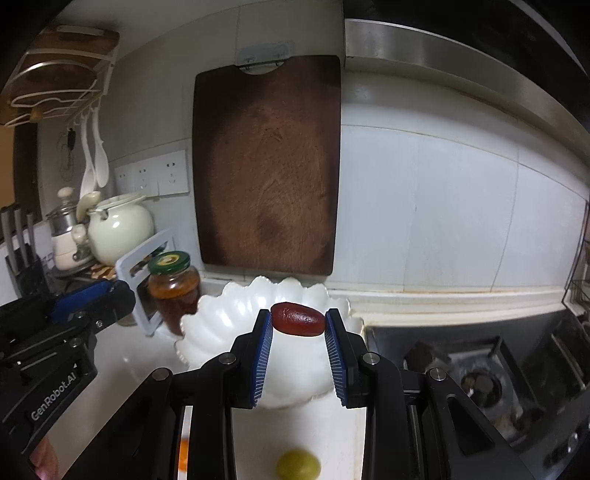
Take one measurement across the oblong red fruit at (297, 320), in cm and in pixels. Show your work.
True size ≈ 1.7 cm
Endpoints: (295, 335), (300, 304)
Size in pixels = √((300 - 295)² + (335 - 304)²) = 31 px
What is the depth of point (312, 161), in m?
0.34
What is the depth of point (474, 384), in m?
0.20
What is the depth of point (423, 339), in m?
0.36
